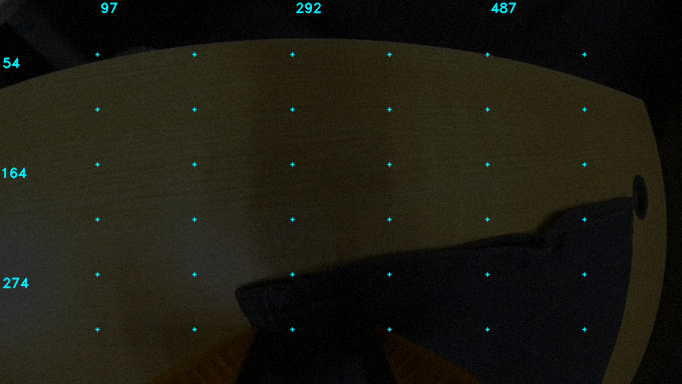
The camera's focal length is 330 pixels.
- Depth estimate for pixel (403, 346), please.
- 11.9 cm
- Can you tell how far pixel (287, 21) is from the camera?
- 68.0 cm
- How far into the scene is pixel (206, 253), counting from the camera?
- 14.2 cm
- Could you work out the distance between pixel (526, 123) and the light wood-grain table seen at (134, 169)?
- 25.6 cm
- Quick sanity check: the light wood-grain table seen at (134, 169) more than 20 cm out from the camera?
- No
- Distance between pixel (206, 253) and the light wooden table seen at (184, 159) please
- 5.4 cm
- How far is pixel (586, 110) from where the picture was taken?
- 23.8 cm
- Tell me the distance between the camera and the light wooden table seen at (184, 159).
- 14.5 cm
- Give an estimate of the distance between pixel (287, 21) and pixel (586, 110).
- 69.2 cm
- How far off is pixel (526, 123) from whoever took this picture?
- 20.7 cm
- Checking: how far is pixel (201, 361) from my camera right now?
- 9.9 cm
